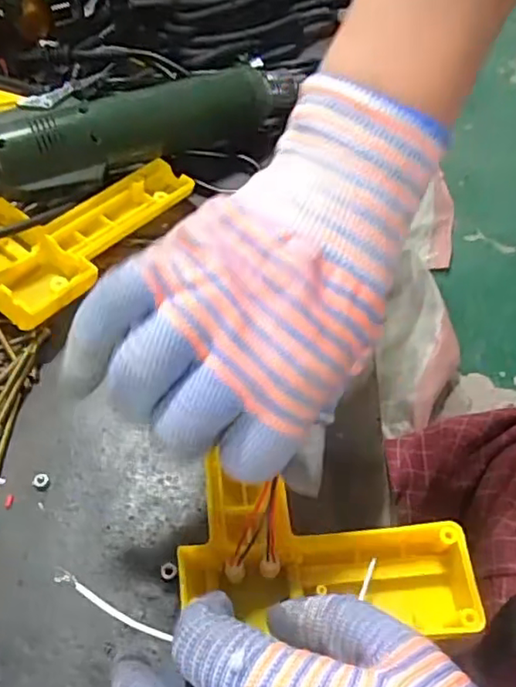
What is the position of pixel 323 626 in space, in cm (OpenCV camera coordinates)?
(2.3, 10.1, 20.2)

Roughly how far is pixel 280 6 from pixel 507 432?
0.372m

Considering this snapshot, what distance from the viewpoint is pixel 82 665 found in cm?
22.8

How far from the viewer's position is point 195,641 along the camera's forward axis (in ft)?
0.578

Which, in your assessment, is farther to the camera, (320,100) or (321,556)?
(321,556)

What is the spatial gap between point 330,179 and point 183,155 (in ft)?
0.743

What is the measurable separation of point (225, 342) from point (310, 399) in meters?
0.036

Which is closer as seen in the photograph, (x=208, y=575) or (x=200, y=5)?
(x=208, y=575)

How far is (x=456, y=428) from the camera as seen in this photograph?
16.88 inches

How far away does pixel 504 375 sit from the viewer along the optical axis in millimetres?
1236

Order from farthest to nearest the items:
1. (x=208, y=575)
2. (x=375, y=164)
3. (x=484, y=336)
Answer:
(x=484, y=336)
(x=208, y=575)
(x=375, y=164)

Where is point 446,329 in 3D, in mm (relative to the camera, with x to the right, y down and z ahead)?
(376, -20, 1238)

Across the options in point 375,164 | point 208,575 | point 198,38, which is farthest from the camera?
point 198,38

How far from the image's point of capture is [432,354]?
47.04 inches

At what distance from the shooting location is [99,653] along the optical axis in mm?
230

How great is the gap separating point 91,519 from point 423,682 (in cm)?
16.0

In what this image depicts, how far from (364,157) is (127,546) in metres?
0.188

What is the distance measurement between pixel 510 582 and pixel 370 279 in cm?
21.2

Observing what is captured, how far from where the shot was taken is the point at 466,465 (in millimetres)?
407

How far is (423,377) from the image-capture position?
115.8 centimetres

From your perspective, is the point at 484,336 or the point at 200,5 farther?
the point at 484,336

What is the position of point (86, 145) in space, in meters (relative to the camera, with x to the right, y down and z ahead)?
(-0.103, -0.116, 0.362)

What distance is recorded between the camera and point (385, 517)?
0.871ft
